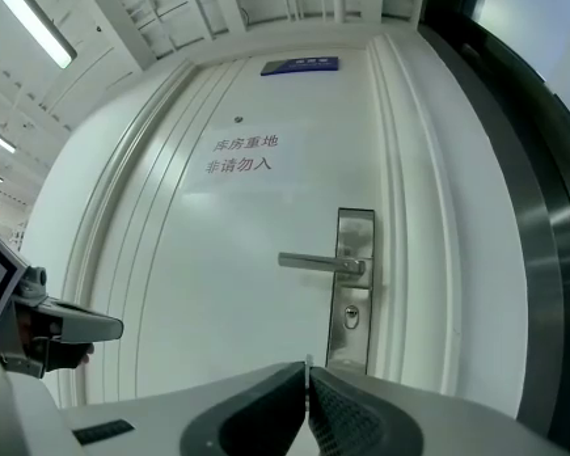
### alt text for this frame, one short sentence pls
A gripper in front of a closed white door with a metal lever and a paper sign in red Chinese characters.

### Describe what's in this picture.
A wide-angle view of a closed white door with a silver lever and lock plate, a paper notice with red Chinese text, a small blue sign at the top, and dark gripper fingers at the bottom edge.

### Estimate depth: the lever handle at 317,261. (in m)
Approximately 0.284 meters

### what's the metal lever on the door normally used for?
opening the door

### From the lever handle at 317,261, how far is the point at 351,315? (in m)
Approximately 0.114 meters

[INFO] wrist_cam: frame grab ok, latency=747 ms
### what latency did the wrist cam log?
747 ms

